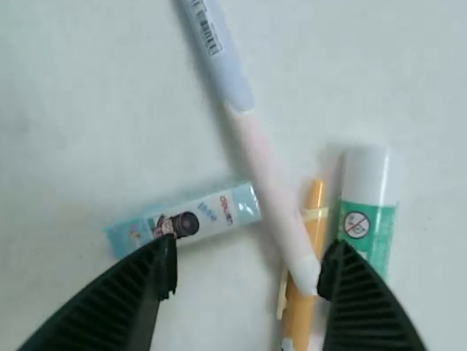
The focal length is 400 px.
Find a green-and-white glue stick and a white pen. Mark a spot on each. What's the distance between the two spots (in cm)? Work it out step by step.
Green-and-white glue stick: pixel (372, 167), depth ≈ 14.7 cm
White pen: pixel (205, 17), depth ≈ 15.1 cm
Difference across the image ≈ 8.4 cm
Depth difference = 15.1 − 14.7 = 0.4 cm
Straight-line distance = √(difference across the image² + depth difference²) = √(8.4² + 0.4²) = 8.4 cm
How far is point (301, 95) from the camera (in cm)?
15.8
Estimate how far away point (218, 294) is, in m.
0.17
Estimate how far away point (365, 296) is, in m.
0.10
